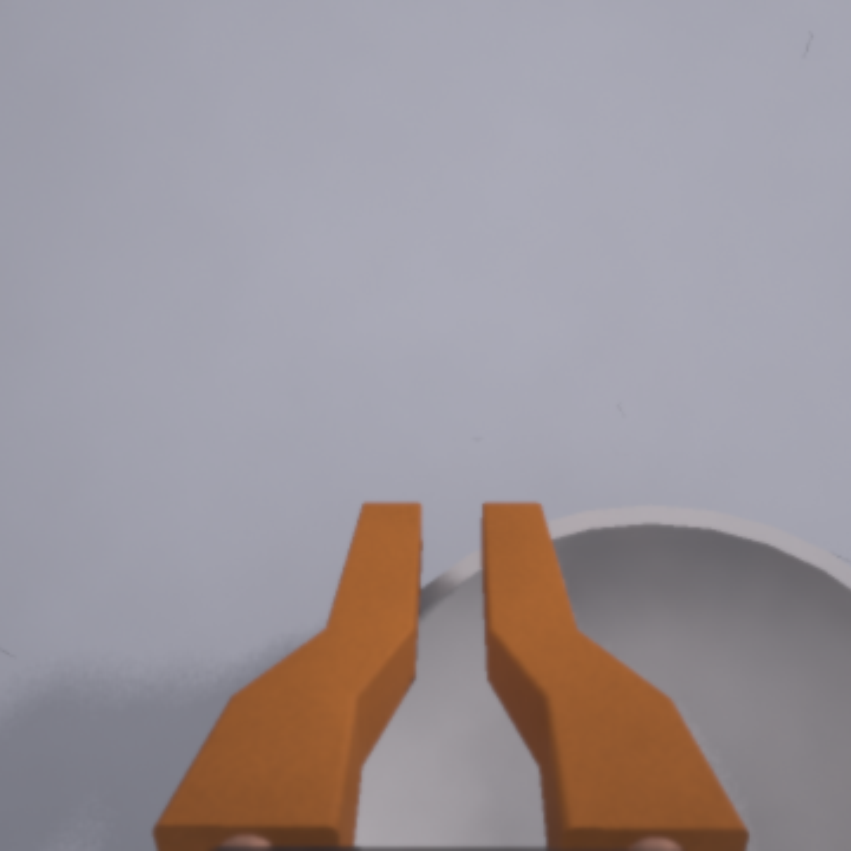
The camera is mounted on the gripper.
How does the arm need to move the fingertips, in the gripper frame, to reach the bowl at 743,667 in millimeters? 55 mm right, 39 mm down, 9 mm forward.
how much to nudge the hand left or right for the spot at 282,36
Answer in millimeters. 34 mm left.
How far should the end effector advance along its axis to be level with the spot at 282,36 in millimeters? 79 mm.
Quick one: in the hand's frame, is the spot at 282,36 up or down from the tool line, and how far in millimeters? 63 mm up.
